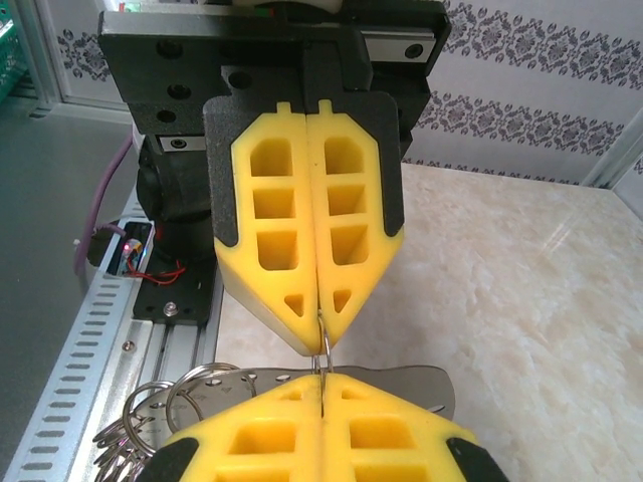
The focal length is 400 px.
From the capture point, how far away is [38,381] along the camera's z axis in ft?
1.04

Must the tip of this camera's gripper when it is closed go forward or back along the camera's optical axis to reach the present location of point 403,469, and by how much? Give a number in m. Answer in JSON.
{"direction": "back", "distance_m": 0.035}

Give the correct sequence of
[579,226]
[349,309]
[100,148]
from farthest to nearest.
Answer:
[579,226] > [100,148] > [349,309]

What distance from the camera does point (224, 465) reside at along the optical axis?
0.06 metres

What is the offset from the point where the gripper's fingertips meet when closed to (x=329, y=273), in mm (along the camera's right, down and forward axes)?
(1, -28, 9)

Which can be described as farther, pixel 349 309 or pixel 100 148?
pixel 100 148

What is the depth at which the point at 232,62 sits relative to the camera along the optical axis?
0.11m

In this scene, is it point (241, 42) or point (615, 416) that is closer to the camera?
point (241, 42)

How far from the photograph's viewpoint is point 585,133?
2.469 ft

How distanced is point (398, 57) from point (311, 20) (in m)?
0.03

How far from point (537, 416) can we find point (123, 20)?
44.4cm

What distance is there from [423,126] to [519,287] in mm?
348

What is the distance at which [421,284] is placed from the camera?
480mm

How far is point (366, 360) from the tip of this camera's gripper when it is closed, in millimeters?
310

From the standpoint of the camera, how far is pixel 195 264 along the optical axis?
41.9cm

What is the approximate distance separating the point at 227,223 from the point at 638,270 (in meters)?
0.70

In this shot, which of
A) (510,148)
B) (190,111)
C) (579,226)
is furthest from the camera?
(510,148)

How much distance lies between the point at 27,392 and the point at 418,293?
0.39 metres

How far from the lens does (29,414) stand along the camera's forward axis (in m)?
0.30

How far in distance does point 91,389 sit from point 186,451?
0.32m

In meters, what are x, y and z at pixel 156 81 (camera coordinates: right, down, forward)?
(-0.047, -0.047, 0.112)

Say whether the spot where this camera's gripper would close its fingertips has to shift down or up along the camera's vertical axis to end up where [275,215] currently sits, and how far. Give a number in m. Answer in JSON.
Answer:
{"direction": "up", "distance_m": 0.044}

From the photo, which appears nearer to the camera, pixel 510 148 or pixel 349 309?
pixel 349 309

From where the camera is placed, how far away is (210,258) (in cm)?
42.7

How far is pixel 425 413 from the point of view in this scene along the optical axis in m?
0.07

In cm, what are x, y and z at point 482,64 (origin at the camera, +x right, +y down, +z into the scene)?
(26.4, -29.7, 64.4)

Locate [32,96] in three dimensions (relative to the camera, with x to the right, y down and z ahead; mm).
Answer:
(-443, -228, 599)
